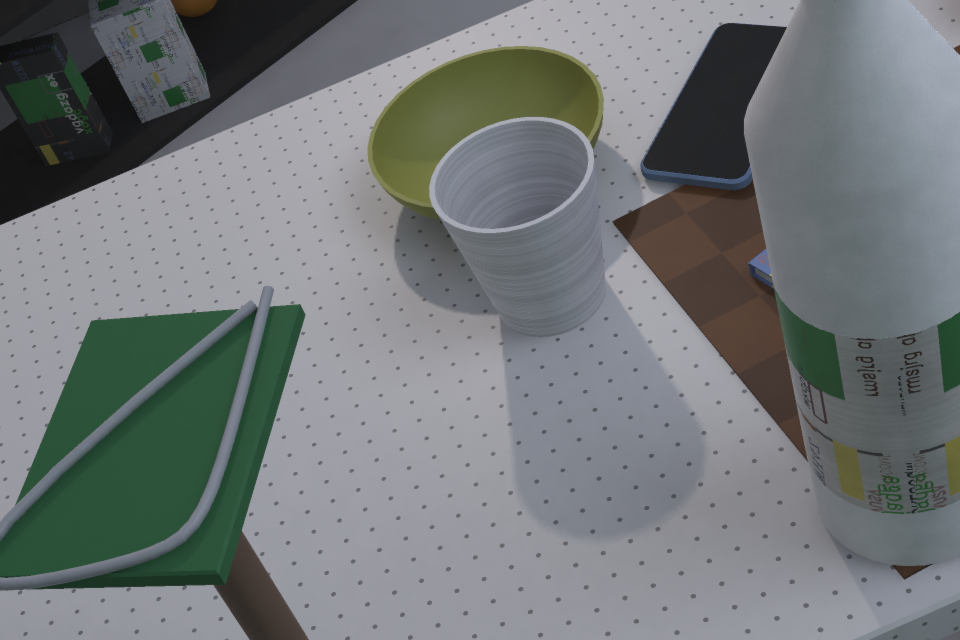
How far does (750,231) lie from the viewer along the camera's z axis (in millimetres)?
912

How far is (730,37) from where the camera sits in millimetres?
1022

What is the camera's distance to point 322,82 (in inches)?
86.18

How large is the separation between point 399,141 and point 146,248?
0.18 metres

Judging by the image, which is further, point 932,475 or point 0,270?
point 0,270

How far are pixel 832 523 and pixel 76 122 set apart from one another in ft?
5.26

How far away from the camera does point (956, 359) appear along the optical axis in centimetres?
64.7

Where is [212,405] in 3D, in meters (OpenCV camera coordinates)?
(-0.096, 0.031, 0.585)

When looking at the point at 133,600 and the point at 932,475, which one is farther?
the point at 133,600

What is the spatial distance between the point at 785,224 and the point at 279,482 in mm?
368

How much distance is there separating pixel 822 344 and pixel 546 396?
0.24 metres

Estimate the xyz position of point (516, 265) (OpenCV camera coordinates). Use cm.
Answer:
(1.9, -2.8, 84.8)

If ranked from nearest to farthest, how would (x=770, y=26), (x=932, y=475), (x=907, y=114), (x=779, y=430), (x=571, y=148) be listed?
(x=907, y=114) → (x=932, y=475) → (x=779, y=430) → (x=571, y=148) → (x=770, y=26)

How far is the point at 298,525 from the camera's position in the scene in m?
0.85

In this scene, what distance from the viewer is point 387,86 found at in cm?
109.9

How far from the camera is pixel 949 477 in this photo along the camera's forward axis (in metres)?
0.69

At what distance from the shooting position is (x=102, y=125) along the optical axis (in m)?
2.19

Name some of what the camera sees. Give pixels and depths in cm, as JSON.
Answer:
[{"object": "phone", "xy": [714, 112], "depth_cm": 97.7}]
